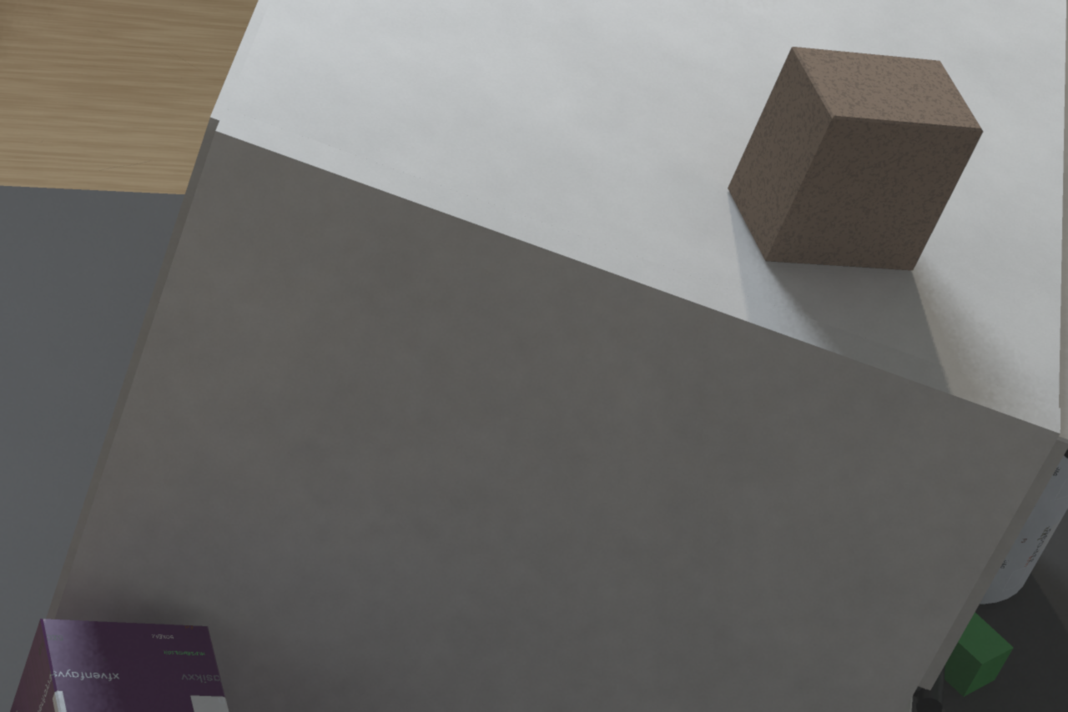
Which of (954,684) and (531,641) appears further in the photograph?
(954,684)

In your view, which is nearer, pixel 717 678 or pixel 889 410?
pixel 889 410

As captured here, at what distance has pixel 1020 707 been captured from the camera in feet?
4.984

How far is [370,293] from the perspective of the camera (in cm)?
114.8

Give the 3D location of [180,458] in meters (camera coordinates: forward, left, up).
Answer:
(1.203, 0.129, -0.038)

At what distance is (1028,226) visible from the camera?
4.064 feet

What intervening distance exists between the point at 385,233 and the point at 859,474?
0.188m

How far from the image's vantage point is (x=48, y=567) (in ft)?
4.540

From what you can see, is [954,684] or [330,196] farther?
[954,684]

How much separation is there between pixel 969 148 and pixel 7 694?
45.0 cm

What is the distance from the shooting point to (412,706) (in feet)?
4.130

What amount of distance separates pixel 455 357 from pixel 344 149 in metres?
0.084

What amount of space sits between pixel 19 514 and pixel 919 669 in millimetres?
409

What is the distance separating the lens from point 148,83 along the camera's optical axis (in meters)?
3.076

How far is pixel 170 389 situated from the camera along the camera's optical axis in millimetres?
1185

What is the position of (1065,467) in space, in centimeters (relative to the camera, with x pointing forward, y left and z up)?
(150.7, -24.2, -5.1)

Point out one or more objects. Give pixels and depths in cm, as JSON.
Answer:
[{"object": "block", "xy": [976, 657], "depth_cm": 150.1}]

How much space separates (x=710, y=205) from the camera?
3.872 ft
